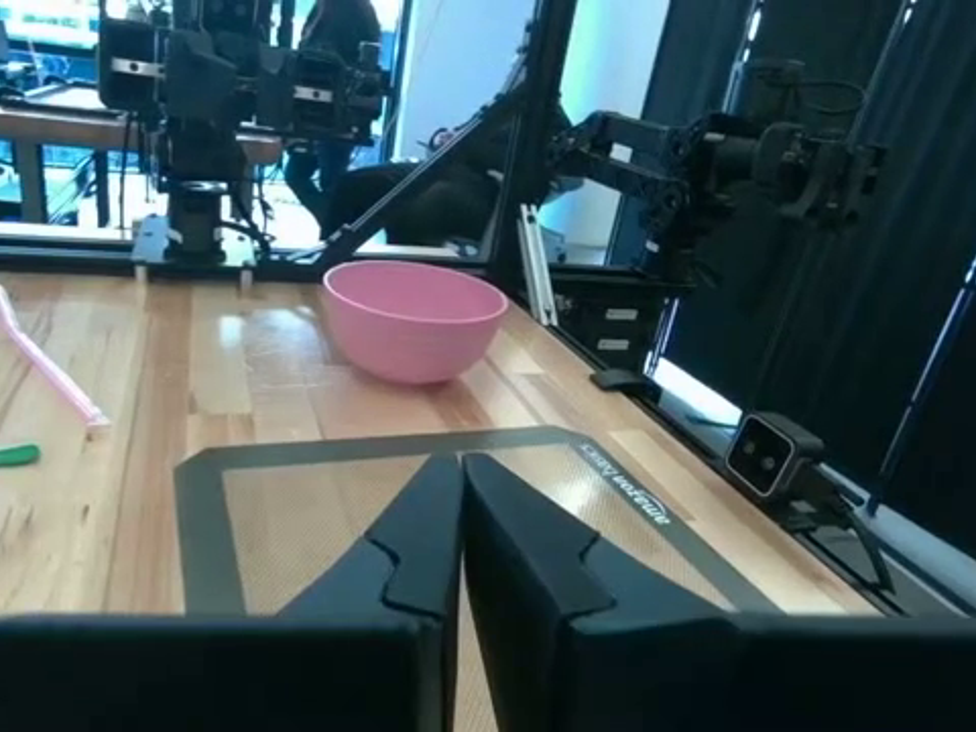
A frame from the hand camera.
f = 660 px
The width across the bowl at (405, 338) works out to 13.4 centimeters.
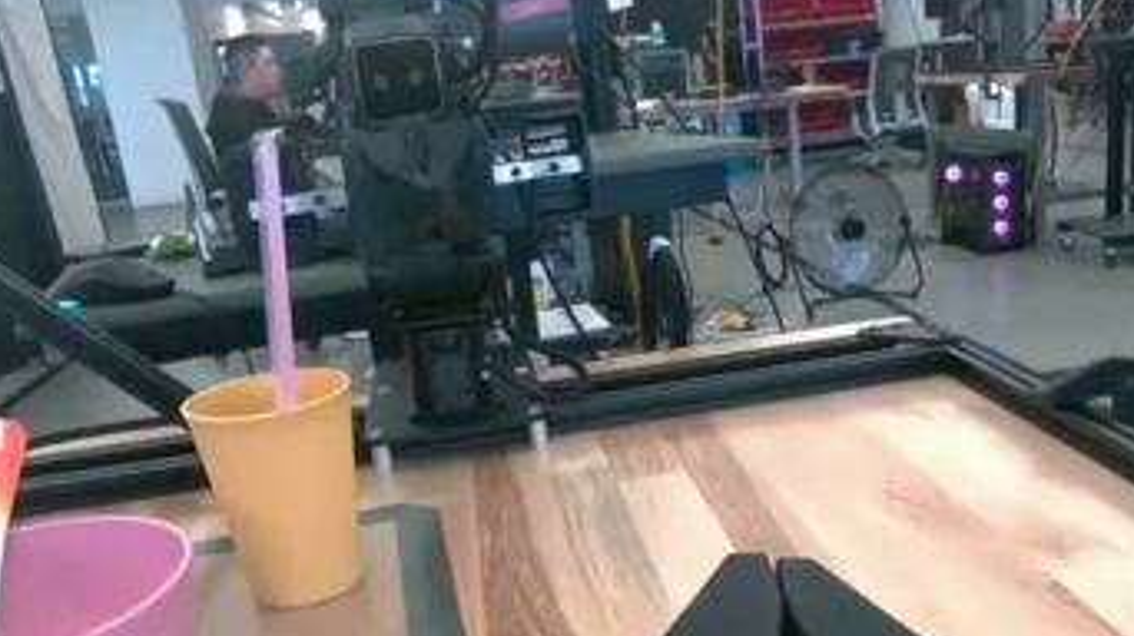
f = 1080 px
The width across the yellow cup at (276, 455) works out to 6.4 centimeters.
